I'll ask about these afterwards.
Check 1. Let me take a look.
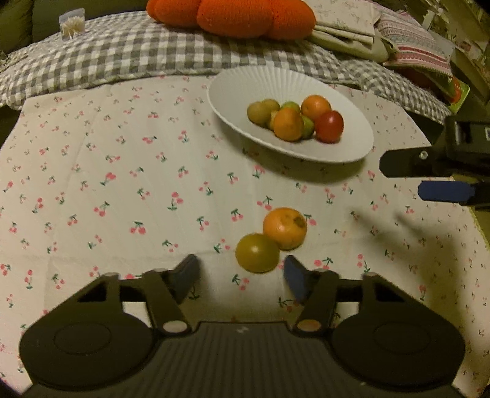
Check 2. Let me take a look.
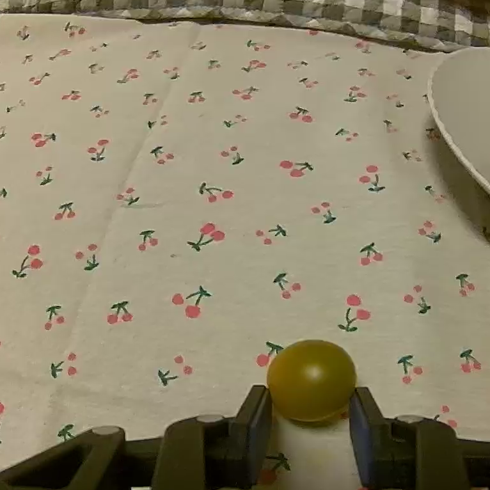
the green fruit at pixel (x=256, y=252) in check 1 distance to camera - 16 centimeters
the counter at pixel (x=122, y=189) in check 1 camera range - 20 centimeters
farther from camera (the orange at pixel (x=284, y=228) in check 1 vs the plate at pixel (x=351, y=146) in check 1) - the plate
